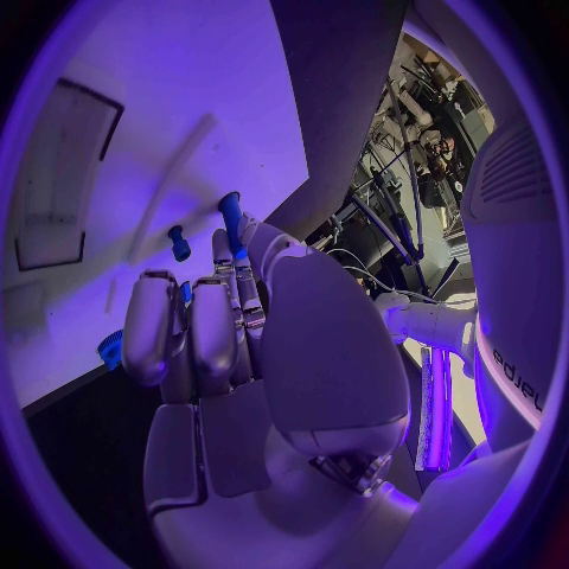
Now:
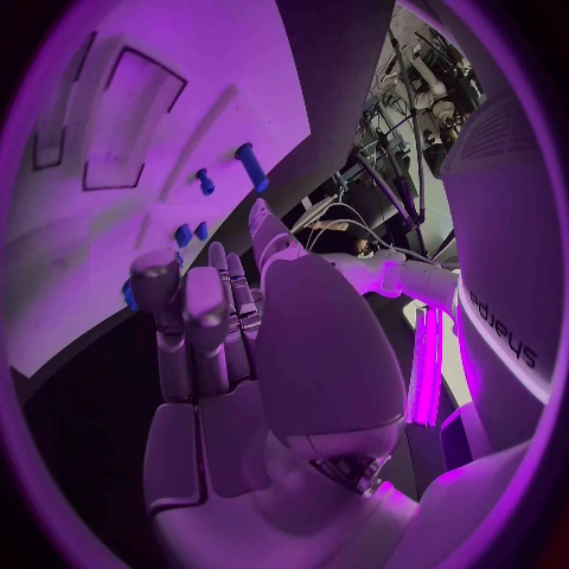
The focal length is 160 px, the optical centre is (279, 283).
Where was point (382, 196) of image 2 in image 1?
[378, 234]
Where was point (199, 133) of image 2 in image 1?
[165, 182]
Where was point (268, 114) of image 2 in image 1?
[259, 155]
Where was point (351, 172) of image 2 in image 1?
[346, 212]
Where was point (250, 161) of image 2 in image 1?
[237, 215]
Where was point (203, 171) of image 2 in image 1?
[177, 229]
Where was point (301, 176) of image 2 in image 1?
[298, 223]
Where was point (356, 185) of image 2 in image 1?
[350, 224]
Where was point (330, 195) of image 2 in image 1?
[325, 235]
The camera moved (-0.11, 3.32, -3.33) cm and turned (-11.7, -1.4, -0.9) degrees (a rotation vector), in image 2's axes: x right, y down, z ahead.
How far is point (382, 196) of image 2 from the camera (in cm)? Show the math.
Same point in image 1: (378, 234)
Lens distortion: too large to triangulate
Depth ≈ 122.0 cm
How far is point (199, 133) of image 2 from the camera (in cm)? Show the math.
Same point in image 1: (165, 182)
Lens distortion: too large to triangulate
Depth ≈ 9.7 cm
